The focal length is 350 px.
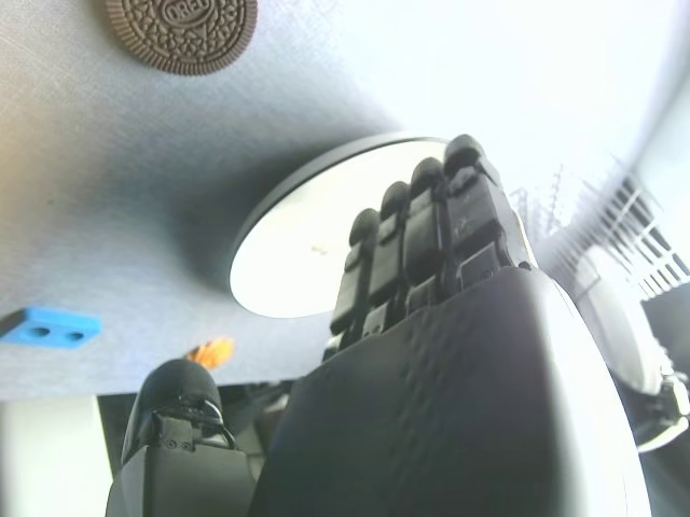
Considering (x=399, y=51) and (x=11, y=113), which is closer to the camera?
(x=11, y=113)

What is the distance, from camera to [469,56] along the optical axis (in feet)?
0.680

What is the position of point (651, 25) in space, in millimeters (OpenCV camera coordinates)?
(239, -212, 292)

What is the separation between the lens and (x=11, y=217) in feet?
0.470

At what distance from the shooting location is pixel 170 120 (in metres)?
0.146

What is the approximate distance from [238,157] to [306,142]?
0.038m

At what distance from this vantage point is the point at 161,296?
0.791ft

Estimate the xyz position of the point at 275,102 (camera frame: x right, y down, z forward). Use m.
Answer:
(-0.044, -0.080, 0.165)

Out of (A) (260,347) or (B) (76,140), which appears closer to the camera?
(B) (76,140)

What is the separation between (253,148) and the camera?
7.08 inches

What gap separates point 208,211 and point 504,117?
9.03 inches

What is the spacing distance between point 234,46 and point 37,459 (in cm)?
54.8

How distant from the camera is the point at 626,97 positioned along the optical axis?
371mm

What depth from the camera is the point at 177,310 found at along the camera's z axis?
0.867 ft

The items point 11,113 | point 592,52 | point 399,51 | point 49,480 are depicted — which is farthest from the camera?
point 49,480

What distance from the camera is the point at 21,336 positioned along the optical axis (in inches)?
7.53

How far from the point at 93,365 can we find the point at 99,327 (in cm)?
6.6

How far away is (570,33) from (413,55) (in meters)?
0.140

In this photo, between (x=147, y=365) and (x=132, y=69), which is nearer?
(x=132, y=69)

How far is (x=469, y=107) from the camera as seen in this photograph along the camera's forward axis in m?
0.245

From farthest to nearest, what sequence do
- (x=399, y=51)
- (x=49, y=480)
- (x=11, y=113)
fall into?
(x=49, y=480), (x=399, y=51), (x=11, y=113)

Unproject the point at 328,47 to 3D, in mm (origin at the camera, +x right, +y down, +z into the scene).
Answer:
(-18, -101, 157)
